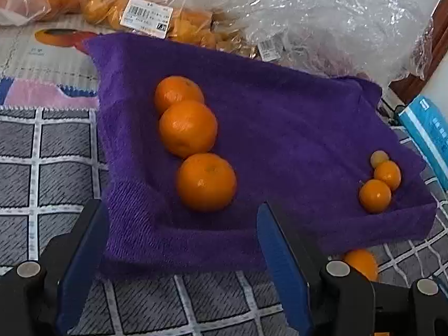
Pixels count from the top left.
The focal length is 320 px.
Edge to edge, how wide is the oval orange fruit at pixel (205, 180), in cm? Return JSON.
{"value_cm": 3.9}

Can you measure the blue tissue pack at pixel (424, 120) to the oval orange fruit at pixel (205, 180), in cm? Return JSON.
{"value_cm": 41.9}

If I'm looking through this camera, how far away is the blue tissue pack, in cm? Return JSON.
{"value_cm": 40.5}

